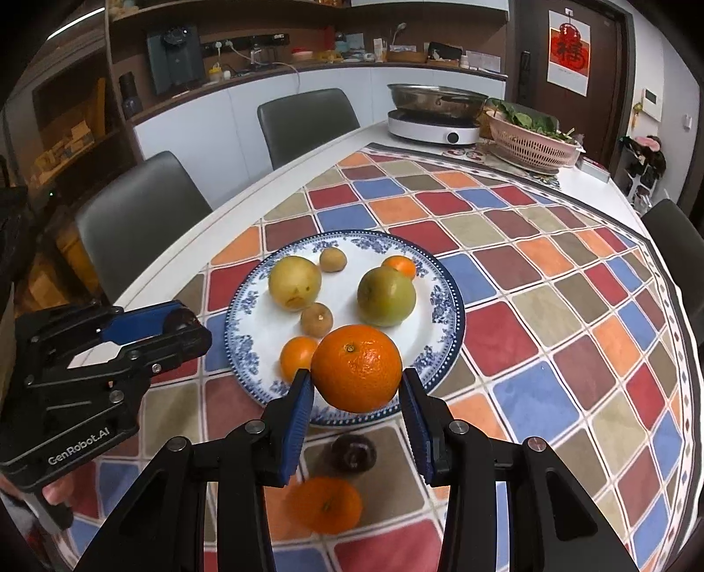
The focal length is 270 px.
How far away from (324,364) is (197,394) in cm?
16.6

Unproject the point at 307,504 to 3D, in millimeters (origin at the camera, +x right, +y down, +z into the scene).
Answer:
(-28, 115, 122)

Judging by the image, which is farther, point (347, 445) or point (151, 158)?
point (151, 158)

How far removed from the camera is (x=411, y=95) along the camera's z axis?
0.493 m

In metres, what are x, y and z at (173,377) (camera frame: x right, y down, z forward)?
(-0.176, 0.071, 0.210)

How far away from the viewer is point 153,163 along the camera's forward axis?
0.525 meters

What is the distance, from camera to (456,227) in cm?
32.9

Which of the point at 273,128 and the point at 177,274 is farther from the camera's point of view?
the point at 273,128

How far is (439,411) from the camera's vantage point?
8.3 centimetres

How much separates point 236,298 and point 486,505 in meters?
0.261

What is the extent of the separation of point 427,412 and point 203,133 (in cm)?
103.9

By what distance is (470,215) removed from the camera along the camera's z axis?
34.7cm

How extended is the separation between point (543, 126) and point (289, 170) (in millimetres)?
656

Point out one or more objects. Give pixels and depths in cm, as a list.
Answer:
- large orange [357,368]: 10.2 cm

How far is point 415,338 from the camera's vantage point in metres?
0.221

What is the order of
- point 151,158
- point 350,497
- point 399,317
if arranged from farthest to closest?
point 151,158, point 399,317, point 350,497

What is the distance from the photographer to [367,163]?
19.15 inches

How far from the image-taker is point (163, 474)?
0.161 ft
